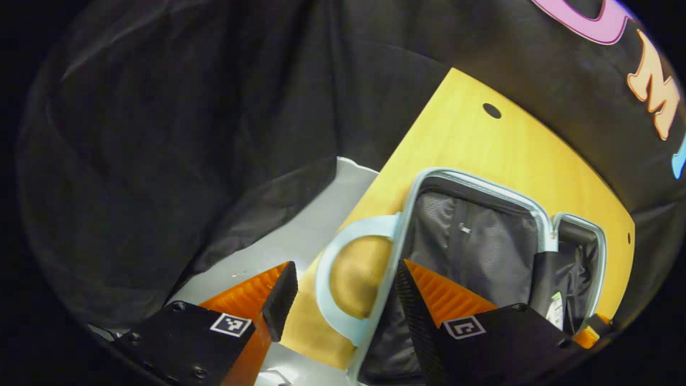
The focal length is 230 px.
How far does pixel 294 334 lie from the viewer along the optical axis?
7.72 inches

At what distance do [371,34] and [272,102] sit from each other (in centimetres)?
35.9

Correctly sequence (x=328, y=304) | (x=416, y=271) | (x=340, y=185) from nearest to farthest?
(x=416, y=271) < (x=328, y=304) < (x=340, y=185)

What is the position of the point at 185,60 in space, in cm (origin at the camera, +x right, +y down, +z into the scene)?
(-31.9, -28.6, 29.9)

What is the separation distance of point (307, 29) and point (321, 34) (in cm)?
5.2

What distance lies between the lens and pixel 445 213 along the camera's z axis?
250 mm

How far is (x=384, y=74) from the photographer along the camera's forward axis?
2.010 ft

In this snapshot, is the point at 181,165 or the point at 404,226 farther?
the point at 181,165

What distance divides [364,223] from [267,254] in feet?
2.70

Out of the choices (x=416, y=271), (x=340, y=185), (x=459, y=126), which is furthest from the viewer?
(x=340, y=185)

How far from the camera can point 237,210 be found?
775mm

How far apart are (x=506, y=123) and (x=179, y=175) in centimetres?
83.7

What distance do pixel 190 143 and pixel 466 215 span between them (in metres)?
0.59

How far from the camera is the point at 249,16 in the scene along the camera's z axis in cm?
31.7

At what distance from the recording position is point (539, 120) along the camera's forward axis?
455mm

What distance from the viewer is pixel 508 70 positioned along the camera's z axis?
39.7 centimetres

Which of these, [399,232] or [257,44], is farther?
[257,44]

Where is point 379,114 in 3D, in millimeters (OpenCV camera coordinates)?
(130, -320, 777)

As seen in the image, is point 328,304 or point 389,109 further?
point 389,109

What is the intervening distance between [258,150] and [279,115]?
13.6 cm

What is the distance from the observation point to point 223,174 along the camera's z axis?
0.62 metres

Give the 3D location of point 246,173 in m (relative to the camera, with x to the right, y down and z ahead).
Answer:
(-0.310, -0.066, 0.689)

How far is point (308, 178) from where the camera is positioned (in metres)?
0.94
